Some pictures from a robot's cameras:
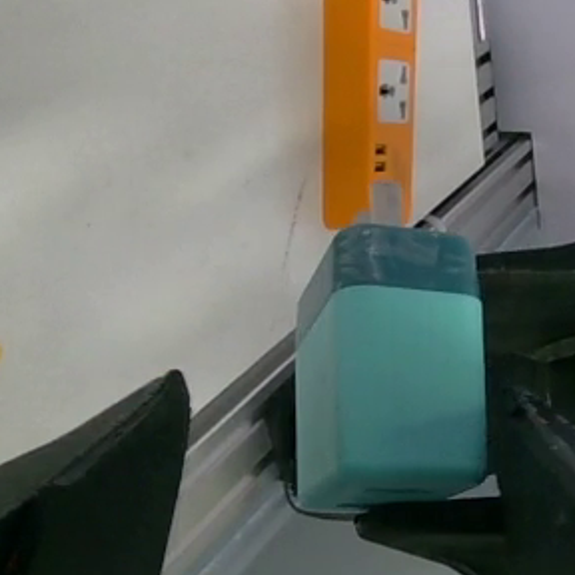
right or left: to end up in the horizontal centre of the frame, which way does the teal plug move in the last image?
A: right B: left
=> B
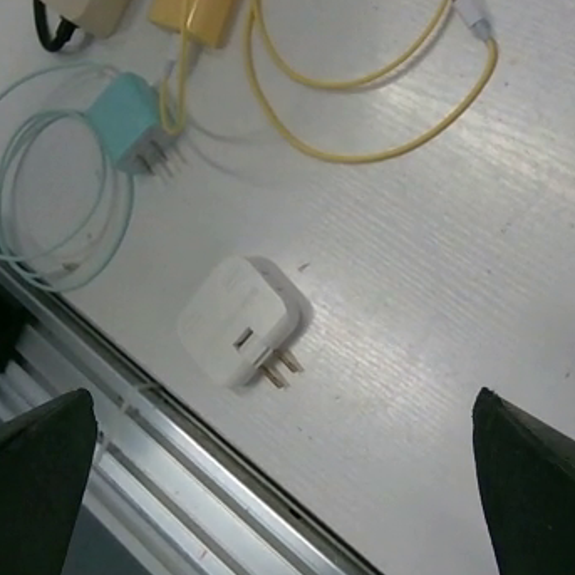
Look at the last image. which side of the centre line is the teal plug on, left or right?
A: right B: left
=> B
